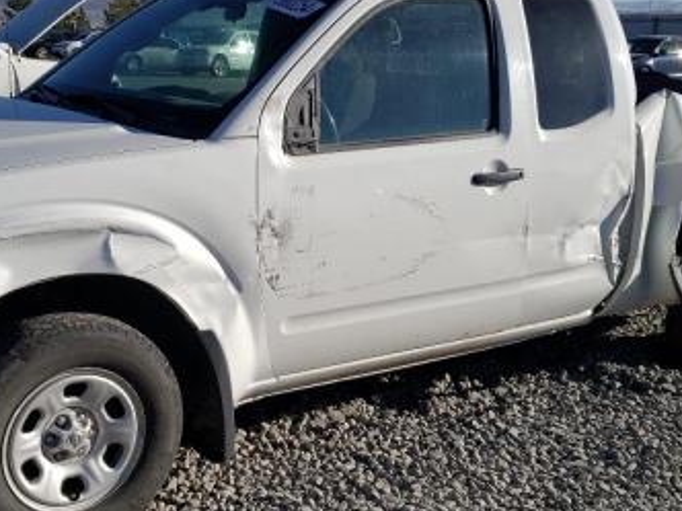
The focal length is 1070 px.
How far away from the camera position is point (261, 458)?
4169 mm

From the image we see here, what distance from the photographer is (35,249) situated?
124 inches

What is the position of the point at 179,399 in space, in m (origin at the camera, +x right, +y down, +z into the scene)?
(-0.53, 0.47, 3.45)

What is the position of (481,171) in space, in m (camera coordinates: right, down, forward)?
(0.53, -0.32, 4.08)

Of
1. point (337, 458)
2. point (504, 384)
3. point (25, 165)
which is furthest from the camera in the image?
point (504, 384)

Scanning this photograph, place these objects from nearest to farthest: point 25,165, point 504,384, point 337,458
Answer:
point 25,165 → point 337,458 → point 504,384

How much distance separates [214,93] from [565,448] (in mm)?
2033

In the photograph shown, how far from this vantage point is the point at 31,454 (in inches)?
127

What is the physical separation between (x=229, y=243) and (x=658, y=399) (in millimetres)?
2484

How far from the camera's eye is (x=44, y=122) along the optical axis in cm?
371

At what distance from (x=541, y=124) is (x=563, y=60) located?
33 centimetres

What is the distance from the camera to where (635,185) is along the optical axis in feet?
15.6

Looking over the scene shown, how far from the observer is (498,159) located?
414 cm

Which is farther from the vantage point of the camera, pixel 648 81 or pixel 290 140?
pixel 648 81

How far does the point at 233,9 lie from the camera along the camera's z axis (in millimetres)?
4276

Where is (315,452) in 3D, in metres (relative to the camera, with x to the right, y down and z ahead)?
(-0.10, 0.79, 4.24)

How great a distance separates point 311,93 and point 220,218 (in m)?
0.56

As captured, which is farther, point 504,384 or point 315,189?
point 504,384

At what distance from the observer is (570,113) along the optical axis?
442 cm

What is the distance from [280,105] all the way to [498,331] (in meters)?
1.41

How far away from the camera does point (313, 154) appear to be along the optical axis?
12.1 feet

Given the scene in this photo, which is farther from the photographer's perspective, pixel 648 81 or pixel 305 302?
pixel 648 81

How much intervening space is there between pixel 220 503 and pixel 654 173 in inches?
97.3
